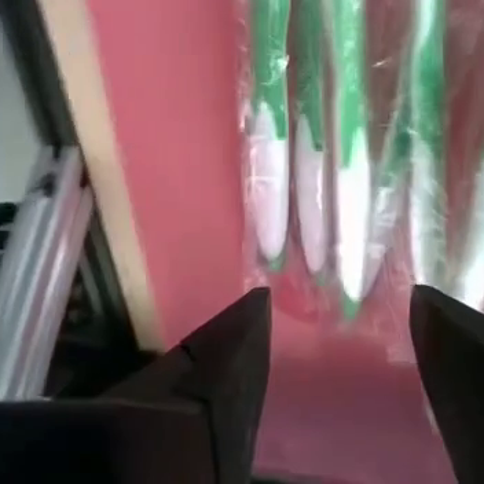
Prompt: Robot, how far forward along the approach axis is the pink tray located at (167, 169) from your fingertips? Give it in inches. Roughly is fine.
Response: 3 inches

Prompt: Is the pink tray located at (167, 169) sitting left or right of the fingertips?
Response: left

